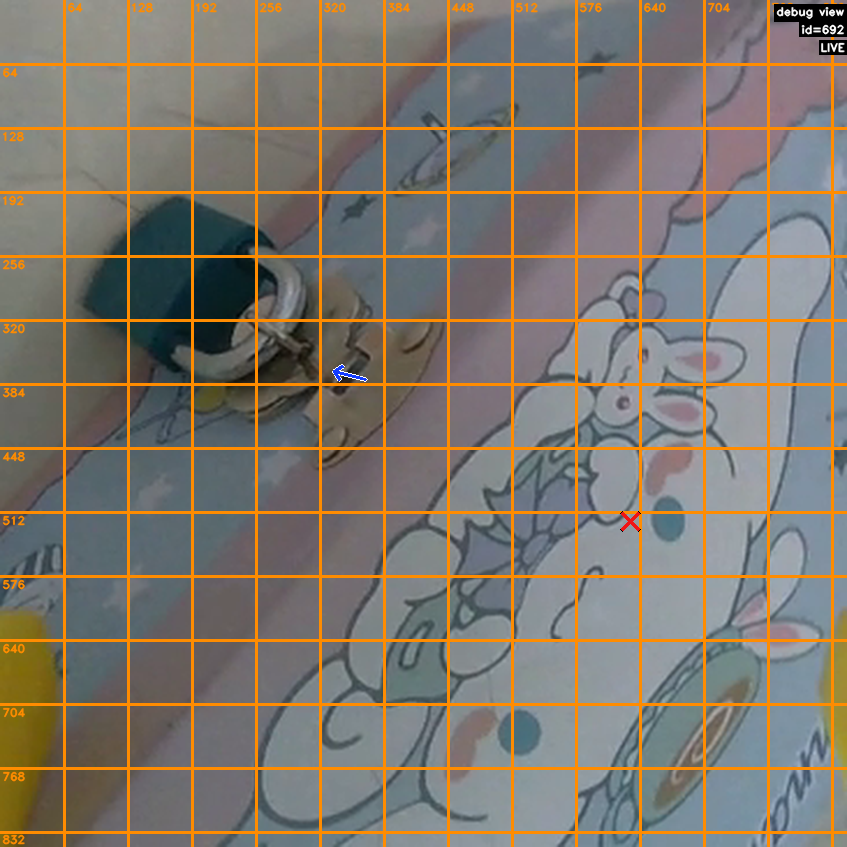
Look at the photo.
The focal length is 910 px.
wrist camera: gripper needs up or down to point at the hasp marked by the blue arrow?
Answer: up
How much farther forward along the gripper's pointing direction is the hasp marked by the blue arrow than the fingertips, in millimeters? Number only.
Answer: 32
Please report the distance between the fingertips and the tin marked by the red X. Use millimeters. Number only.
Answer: 39
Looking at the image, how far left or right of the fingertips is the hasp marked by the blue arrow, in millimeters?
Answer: 13 to the left
